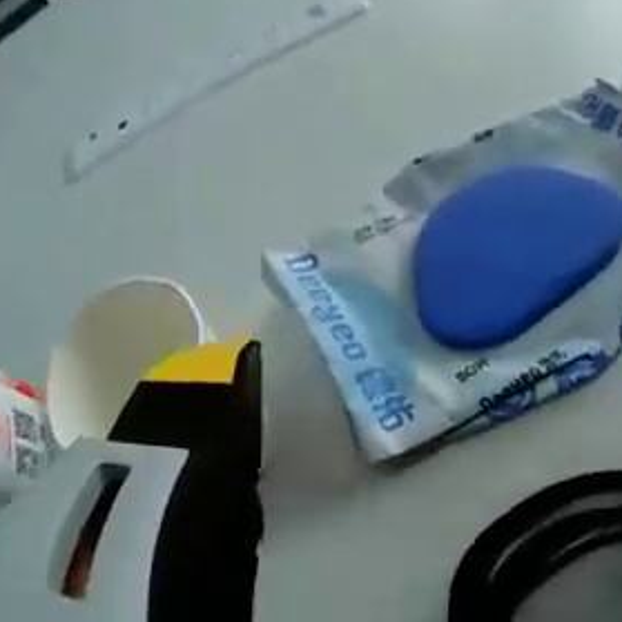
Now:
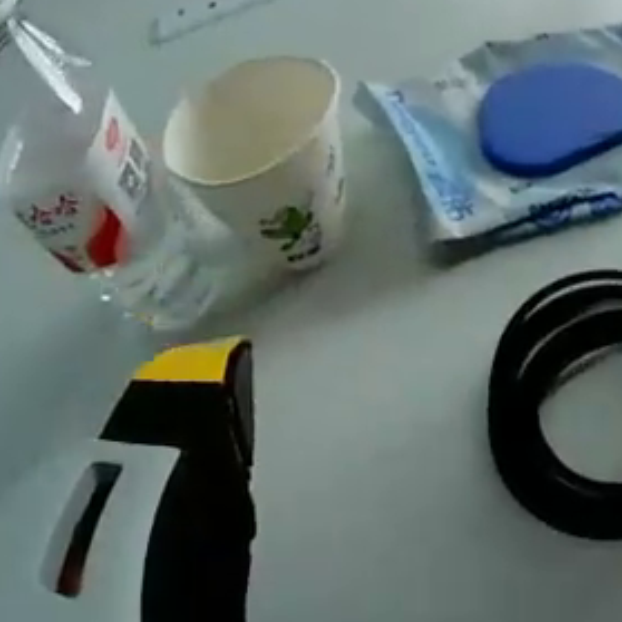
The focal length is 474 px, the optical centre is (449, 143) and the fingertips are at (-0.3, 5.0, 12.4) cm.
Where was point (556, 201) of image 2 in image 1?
[514, 384]
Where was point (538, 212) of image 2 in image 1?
[492, 404]
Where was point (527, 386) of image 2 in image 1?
[501, 590]
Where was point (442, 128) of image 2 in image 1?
[368, 297]
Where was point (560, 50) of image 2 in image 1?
[510, 148]
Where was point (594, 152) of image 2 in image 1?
[561, 299]
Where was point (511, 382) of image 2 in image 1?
[483, 587]
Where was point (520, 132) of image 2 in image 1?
[466, 288]
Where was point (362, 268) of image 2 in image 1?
[290, 483]
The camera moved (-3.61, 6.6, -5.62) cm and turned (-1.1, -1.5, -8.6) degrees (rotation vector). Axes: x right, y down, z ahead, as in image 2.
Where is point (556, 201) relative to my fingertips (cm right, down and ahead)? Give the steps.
Same point in image 1: (514, 384)
Lens distortion: too large to triangulate
Depth by eye ~ 22.4 cm
Right of the camera ~ 5.2 cm
Down from the camera ~ 2.8 cm
From the fingertips = (right, down, depth) - fingertips = (5.2, 2.8, 22.4) - (-0.3, 5.0, 12.4) = (5.5, -2.2, 10.0) cm
Would the fingertips close on that exact spot? no
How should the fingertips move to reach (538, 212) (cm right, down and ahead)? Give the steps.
Same point in image 1: (492, 404)
Lens distortion: too large to triangulate
Depth by eye ~ 22.0 cm
Right of the camera = (x - centre x) * depth / focal length = (538 - 449) * 22.0 / 474 = 4.1 cm
Down from the camera = (y - centre y) * depth / focal length = (212 - 143) * 22.0 / 474 = 3.2 cm
From the fingertips = (right, down, depth) - fingertips = (4.1, 3.2, 22.0) - (-0.3, 5.0, 12.4) = (4.4, -1.8, 9.6) cm
Would the fingertips close on that exact spot? no
